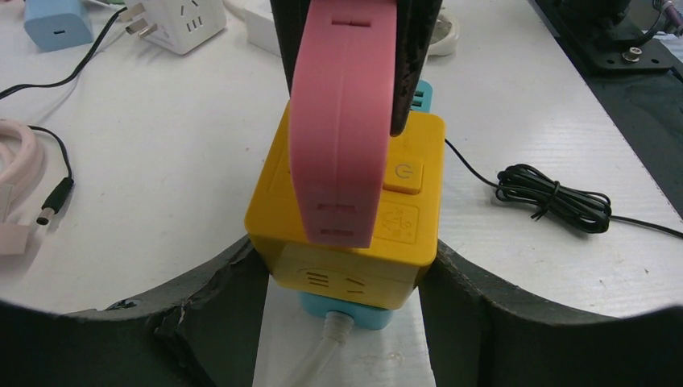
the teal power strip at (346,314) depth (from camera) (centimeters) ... 16.3
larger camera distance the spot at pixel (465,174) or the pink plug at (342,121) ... spot at pixel (465,174)
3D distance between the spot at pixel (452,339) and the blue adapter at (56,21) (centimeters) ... 37.4
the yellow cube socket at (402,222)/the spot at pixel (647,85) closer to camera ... yellow cube socket at (402,222)
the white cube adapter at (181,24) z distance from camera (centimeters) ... 28.1
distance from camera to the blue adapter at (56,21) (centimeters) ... 28.3
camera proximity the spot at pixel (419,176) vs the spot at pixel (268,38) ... spot at pixel (419,176)
